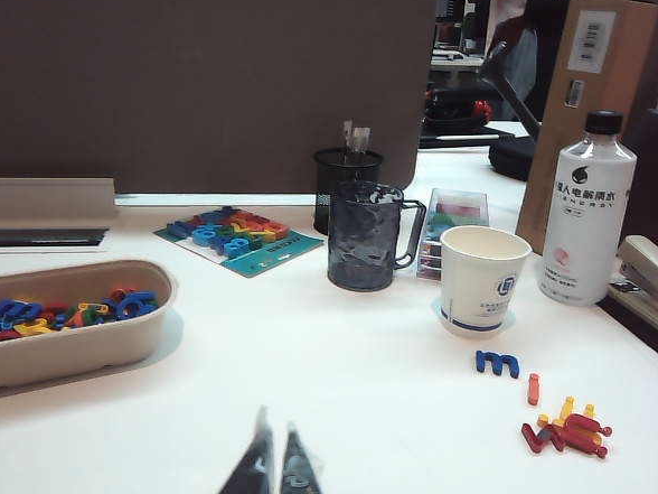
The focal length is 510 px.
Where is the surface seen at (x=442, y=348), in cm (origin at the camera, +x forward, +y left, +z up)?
(44.4, -9.8, -8.8)

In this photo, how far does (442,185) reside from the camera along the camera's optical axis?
2.893 ft

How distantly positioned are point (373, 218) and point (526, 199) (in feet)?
0.793

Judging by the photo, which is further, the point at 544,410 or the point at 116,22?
the point at 116,22

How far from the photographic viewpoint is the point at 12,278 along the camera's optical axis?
1.399 feet

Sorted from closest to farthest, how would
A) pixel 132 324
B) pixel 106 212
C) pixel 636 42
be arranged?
1. pixel 132 324
2. pixel 636 42
3. pixel 106 212

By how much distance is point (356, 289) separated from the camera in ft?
1.736

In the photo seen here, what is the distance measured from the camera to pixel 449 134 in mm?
1175

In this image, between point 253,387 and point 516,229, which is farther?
point 516,229

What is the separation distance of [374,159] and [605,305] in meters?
0.310

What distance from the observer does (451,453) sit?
337mm

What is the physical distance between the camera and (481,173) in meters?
0.960

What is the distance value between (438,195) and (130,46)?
43.5 cm

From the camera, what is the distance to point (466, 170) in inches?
38.30

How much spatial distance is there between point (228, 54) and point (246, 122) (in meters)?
0.088

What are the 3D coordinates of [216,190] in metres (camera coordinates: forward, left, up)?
(0.725, 0.161, 0.080)

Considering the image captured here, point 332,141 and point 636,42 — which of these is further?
point 332,141

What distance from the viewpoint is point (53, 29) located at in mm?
605

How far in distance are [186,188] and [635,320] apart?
56.5 cm

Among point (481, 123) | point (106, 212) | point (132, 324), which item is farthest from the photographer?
point (481, 123)

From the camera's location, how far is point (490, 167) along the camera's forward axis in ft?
3.271

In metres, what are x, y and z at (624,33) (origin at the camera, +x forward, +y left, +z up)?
(0.475, -0.276, 0.199)
